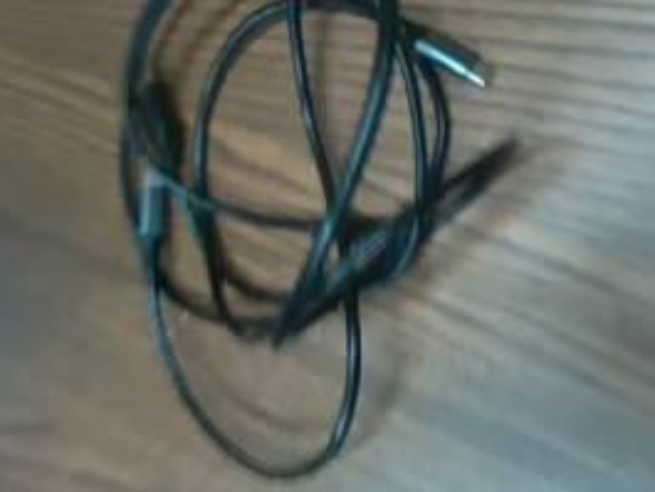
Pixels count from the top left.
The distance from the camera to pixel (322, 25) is 12.3 inches.
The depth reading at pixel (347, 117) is 12.2 inches.
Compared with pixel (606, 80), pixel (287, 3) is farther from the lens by 1.8 inches.
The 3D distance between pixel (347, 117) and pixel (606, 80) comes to 3.8 inches.
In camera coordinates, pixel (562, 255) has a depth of 10.7 inches.
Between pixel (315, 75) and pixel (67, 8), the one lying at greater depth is pixel (67, 8).
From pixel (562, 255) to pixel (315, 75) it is 4.7 inches.
